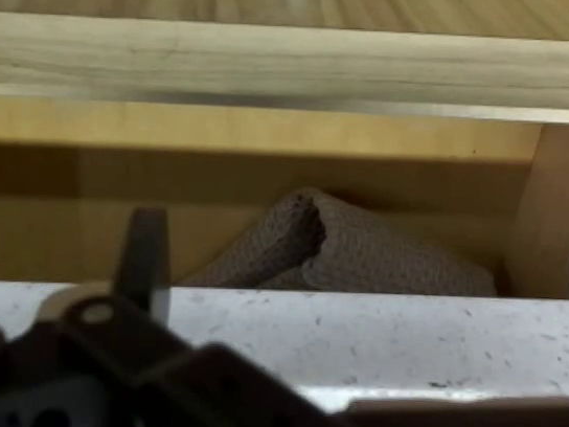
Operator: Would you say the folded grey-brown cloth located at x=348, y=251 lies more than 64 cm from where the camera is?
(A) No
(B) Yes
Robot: A
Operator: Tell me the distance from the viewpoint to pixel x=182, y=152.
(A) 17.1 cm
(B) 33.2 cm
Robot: B
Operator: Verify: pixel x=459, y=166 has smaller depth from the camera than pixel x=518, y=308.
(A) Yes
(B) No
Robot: B
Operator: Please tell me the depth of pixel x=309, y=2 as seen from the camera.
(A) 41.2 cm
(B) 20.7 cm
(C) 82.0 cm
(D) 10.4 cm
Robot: B
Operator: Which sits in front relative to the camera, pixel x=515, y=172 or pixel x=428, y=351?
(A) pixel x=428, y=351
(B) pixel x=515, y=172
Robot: A
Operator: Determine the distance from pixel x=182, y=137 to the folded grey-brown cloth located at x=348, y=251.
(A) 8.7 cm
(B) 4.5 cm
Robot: A
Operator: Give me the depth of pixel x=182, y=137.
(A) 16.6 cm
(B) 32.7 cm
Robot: B
